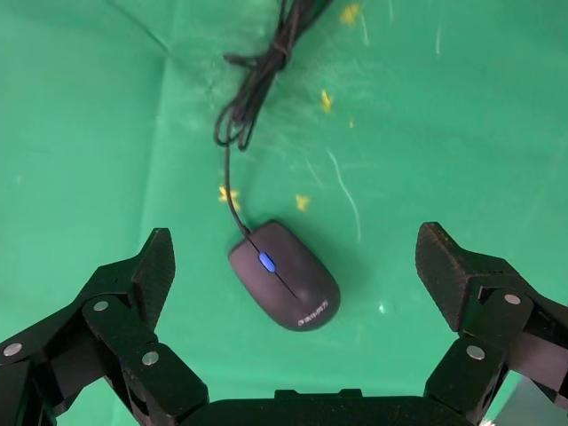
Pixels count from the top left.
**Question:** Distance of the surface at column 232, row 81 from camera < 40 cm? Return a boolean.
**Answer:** True

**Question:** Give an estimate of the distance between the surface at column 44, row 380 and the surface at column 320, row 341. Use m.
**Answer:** The estimated distance from the surface at column 320, row 341 to the surface at column 44, row 380 is 0.287 m.

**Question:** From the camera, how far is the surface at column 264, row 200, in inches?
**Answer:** From the viewpoint of this photo, the surface at column 264, row 200 is 11.2 in away.

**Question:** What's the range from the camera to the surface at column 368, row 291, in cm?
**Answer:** In camera coordinates, the surface at column 368, row 291 has a depth of 33.8 cm.

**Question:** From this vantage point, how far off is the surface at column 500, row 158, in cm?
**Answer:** The depth of the surface at column 500, row 158 is 31.7 cm.

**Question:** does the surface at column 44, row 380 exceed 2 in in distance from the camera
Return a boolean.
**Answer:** True

